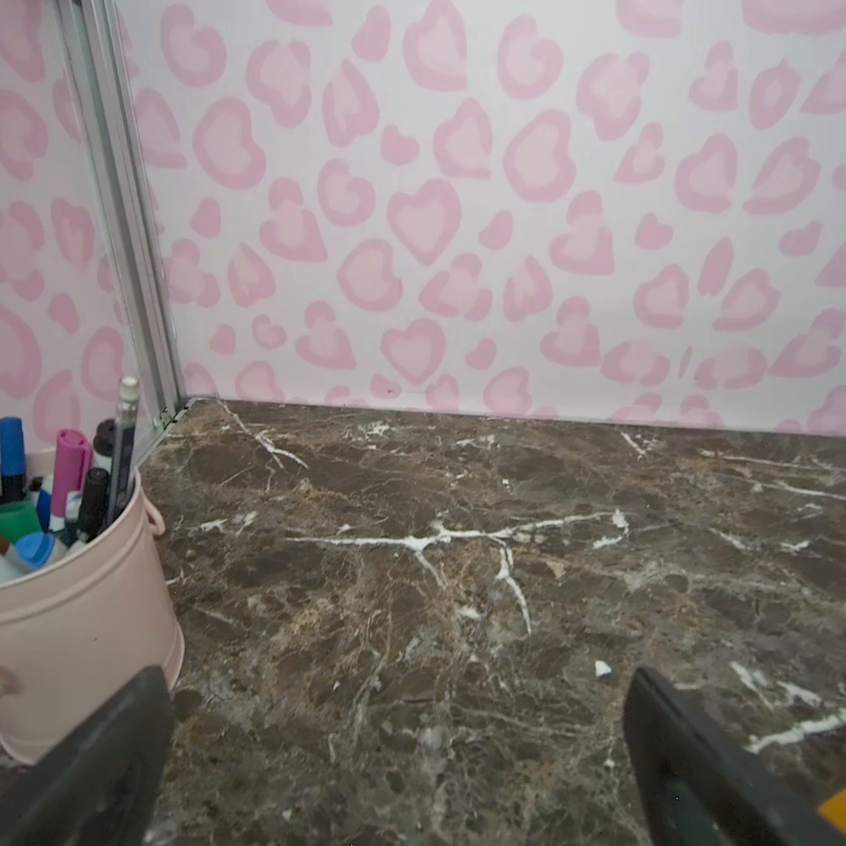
[request] The pen pot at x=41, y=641, left or right of the fingertips, and how much?
[reply] left: 14.3 cm
[request] How far in front of the tool tip does the pen pot sit along the approach axis, ignoring sideways offset?
[reply] 7.7 cm
